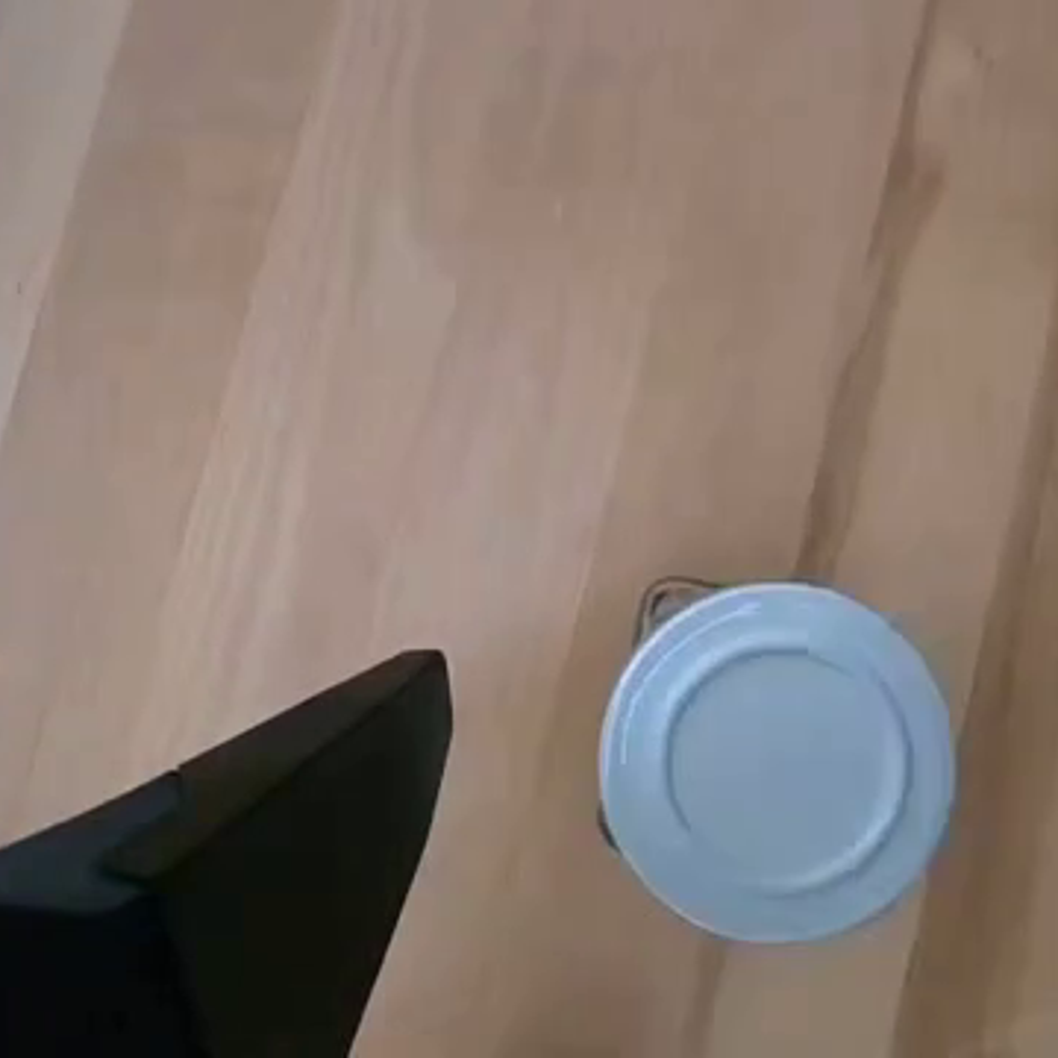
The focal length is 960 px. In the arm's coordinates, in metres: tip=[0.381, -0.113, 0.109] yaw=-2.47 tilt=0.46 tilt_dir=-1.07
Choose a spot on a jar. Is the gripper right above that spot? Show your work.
Jar: at (783, 762)
Where the gripper would land: (754, 701)
Error right in the image ≈ 0.004 m
Error up in the image ≈ -0.007 m
Image right, in the arm's axes = (cos(yaw), sin(yaw)) = (cos(-2.47), sin(-2.47)) = (-0.783, -0.622)
Image up, in the arm's axes = (-sin(yaw), cos(yaw)) = (0.622, -0.783)
Move = error right × image right + error up × image up = 0.004 × (-0.783, -0.622) + (-0.007) × (0.622, -0.783) = (-0.007, 0.003) m
New position = tip + move = (0.381, -0.113) + (-0.007, 0.003) = (0.374, -0.110) m
Distance to move = √((-0.007)² + 0.003²) = 0.008 m
Lined up (within 0.02 m)? 0.008 < 0.02, so yes
